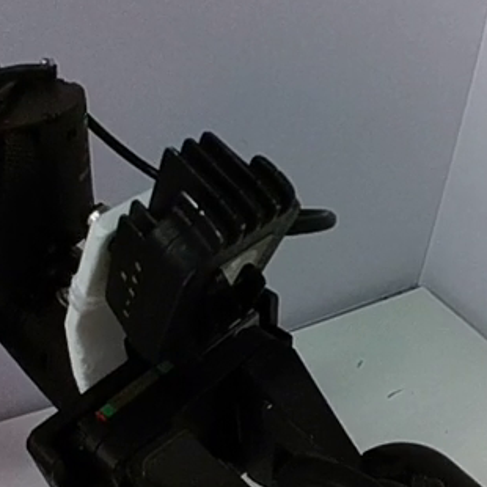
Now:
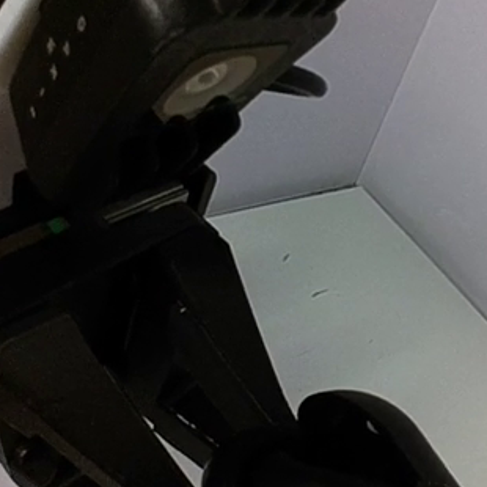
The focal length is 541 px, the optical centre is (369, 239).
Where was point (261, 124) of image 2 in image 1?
[322, 245]
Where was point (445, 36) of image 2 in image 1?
[479, 137]
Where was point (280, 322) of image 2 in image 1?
[360, 424]
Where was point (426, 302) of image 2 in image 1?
out of view
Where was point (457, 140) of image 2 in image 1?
out of view
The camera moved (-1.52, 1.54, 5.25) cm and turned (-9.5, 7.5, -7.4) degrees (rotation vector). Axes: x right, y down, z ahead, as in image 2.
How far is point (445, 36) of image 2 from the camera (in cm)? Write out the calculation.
Same point in image 1: (479, 137)
Lens distortion: too large to triangulate
Estimated depth ≈ 66.2 cm
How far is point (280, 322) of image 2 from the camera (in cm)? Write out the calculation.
Same point in image 1: (360, 424)
Lens distortion: too large to triangulate
Estimated depth ≈ 56.7 cm
